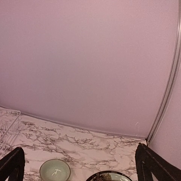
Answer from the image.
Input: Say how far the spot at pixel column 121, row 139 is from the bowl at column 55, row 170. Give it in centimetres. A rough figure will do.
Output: 38
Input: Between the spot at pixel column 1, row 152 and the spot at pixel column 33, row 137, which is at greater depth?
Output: spot at pixel column 33, row 137
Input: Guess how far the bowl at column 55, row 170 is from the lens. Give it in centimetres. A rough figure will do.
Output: 46
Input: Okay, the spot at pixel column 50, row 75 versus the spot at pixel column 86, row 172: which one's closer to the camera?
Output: spot at pixel column 86, row 172
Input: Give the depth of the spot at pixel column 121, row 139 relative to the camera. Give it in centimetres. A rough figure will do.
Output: 66
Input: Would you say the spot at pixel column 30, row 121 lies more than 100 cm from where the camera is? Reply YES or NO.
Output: NO
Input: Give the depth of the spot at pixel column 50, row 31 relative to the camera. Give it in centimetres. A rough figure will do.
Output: 57
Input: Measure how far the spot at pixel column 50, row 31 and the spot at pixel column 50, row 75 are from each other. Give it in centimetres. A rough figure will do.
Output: 24
